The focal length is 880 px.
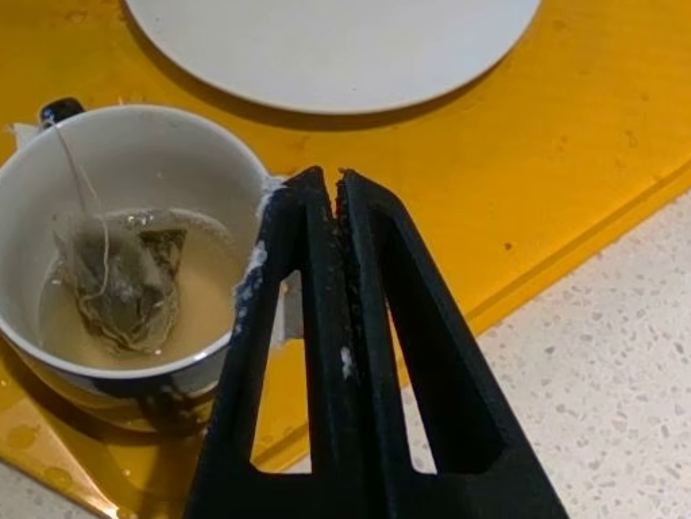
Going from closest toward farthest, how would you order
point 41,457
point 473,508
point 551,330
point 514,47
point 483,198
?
point 473,508, point 41,457, point 551,330, point 483,198, point 514,47

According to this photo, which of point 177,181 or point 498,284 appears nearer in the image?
point 177,181

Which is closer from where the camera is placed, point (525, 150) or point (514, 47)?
point (525, 150)

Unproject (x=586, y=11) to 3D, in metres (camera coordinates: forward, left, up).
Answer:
(0.436, -0.115, 0.120)

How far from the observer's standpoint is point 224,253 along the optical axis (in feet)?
1.044

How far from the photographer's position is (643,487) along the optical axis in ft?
1.091

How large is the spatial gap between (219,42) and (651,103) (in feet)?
0.646

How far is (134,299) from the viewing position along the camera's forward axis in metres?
0.297

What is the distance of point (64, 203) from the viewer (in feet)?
0.932

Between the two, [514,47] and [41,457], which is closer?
[41,457]

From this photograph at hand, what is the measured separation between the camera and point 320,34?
1.331 feet

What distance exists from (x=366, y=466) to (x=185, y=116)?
0.199 m

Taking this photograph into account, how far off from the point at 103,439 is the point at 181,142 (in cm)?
11.1

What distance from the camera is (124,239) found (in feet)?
0.994

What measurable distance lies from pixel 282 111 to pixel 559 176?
12.3cm

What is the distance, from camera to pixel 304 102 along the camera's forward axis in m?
0.379

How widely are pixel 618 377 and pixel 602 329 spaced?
0.066 ft

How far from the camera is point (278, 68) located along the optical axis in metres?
0.392

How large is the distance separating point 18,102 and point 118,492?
187 mm

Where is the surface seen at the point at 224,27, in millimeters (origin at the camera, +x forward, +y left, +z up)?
(401, 56, 107)

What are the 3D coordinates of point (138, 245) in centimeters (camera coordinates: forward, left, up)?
(30.4, 7.3, 0.5)

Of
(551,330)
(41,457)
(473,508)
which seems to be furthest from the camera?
(551,330)

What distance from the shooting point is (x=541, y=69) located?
0.416 meters
